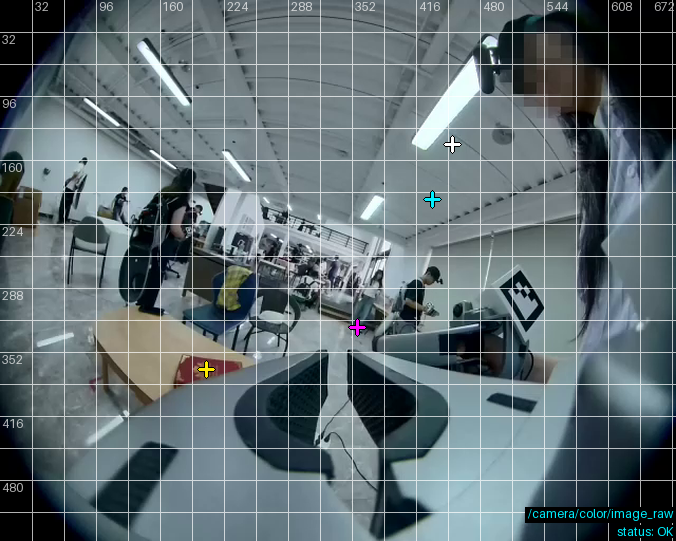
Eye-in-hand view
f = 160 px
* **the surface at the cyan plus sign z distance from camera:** 2.46 metres
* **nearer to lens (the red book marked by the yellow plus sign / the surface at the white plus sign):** the red book marked by the yellow plus sign
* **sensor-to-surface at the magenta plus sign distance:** 3.47 metres
